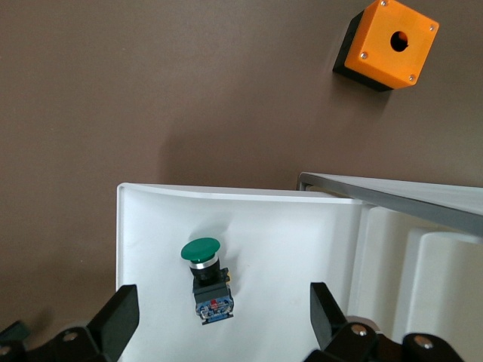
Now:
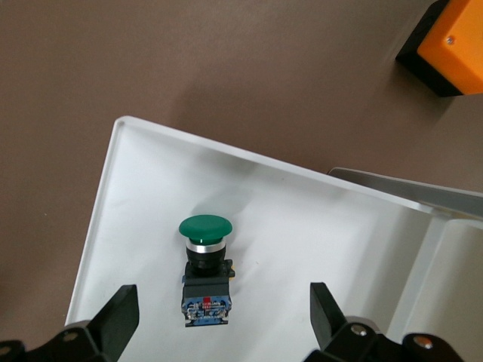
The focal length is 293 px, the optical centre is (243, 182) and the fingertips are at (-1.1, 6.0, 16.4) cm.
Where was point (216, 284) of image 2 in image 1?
[218, 289]
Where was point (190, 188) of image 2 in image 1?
[184, 222]
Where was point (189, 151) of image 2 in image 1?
[176, 194]
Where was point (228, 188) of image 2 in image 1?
[212, 215]
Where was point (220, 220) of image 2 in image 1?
[210, 241]
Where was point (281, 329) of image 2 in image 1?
[279, 312]
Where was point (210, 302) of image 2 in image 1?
[216, 303]
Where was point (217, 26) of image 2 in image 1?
[179, 84]
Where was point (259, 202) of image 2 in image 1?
[239, 220]
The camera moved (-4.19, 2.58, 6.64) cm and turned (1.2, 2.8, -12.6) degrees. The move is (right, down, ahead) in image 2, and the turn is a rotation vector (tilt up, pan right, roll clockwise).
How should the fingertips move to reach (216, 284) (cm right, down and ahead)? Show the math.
In image 1: (218, 289)
Lens distortion: small
With the camera's turn undone = (218, 289) rotated by (-1.2, -2.8, 12.6) degrees = (180, 287)
Disparity in x = 180 - 216 = -36 px
Pixels from centre = 180 - 243 = -63 px
Depth = (focal length * move right - pixels from centre * move ahead) / disparity = (293 * (-4.19) - (-63) * 6.64) / (-36) = (-1227.67 - (-418.32)) / (-36) = -809.35 / (-36) = 22.5 cm
Right of the camera ~ -2.0 cm
Down from the camera ~ 8.0 cm
From the fingertips = (right, down, depth) - fingertips = (-2.0, 8.0, 22.5) - (-1.1, 6.0, 16.4) = (-0.9, 2.0, 6.1) cm
Would closing now pinch that exact spot? no
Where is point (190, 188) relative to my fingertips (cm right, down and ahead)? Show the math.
In image 1: (184, 222)
Lens distortion: small
With the camera's turn undone = (184, 222) rotated by (-1.2, -2.8, 12.6) degrees = (161, 213)
Disparity in x = 161 - 190 = -29 px
Pixels from centre = 161 - 243 = -82 px
Depth = (focal length * move right - pixels from centre * move ahead) / disparity = (293 * (-4.19) - (-82) * 6.64) / (-29) = (-1227.67 - (-544.48)) / (-29) = -683.19 / (-29) = 23.6 cm
Right of the camera = (x - centre x) * depth / focal length = (190 - 243) * 23.6 / 293 = -4.3 cm
Down from the camera = (y - centre y) * depth / focal length = (188 - 182) * 23.6 / 293 = 0.5 cm
From the fingertips = (right, down, depth) - fingertips = (-4.3, 0.5, 23.6) - (-1.1, 6.0, 16.4) = (-3.2, -5.5, 7.2) cm
Would closing now pinch that exact spot? no
